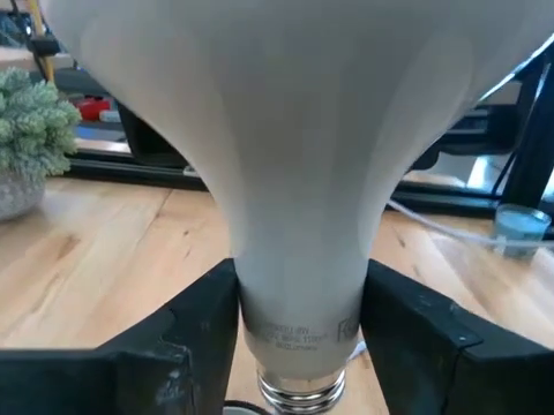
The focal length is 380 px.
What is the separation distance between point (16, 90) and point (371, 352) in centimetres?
39.3

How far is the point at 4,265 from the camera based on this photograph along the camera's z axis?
0.300 metres

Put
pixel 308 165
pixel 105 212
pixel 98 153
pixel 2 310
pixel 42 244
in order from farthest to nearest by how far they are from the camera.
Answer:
pixel 98 153 > pixel 105 212 > pixel 42 244 > pixel 2 310 > pixel 308 165

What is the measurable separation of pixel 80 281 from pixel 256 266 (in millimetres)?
263

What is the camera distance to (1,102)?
31.7 centimetres

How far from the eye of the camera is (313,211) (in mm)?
71

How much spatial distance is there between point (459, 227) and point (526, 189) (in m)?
0.101

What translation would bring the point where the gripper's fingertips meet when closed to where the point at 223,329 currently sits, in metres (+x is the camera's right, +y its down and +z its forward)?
(-0.019, 0.005, -0.032)

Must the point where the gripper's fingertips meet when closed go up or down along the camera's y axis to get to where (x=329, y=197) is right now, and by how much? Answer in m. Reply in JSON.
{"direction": "up", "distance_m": 0.022}

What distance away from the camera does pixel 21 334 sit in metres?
0.237

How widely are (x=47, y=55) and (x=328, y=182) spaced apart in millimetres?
903

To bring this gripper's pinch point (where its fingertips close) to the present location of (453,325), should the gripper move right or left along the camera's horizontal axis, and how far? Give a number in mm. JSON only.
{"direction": "right", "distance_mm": 23}

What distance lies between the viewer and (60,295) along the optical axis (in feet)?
0.903

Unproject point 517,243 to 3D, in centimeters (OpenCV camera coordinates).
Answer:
(25.8, 3.9, 40.3)

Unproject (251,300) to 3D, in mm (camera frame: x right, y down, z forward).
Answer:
(-6, 22, 89)

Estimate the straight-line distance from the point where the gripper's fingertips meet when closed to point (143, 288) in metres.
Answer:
0.221

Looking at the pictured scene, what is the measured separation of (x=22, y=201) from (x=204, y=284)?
35.9 cm

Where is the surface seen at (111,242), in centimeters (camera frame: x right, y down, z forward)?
(-15.8, 3.4, 35.1)

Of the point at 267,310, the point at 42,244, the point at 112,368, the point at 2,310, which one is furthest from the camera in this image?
the point at 42,244

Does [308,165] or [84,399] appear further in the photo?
[308,165]

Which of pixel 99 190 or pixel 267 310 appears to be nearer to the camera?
pixel 267 310

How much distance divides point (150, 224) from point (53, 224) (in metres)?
0.094

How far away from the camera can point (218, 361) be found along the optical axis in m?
0.074

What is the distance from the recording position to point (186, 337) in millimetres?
60

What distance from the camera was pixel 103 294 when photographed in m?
0.282

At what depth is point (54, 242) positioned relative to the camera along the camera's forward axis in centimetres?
34.0

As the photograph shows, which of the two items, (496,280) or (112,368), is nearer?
(112,368)
